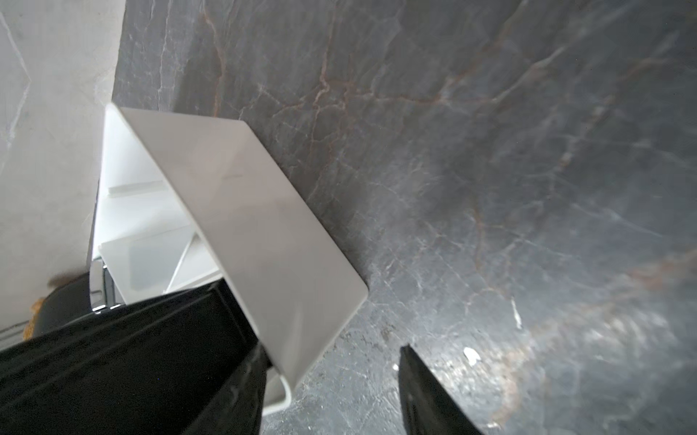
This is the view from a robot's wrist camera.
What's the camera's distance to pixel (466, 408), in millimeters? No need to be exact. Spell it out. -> one hundred thirty-nine millimetres
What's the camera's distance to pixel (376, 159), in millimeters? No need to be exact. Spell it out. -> one hundred thirty-seven millimetres
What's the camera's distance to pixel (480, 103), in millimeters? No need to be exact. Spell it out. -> one hundred six millimetres
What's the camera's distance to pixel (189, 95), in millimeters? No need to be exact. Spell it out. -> two hundred seventeen millimetres
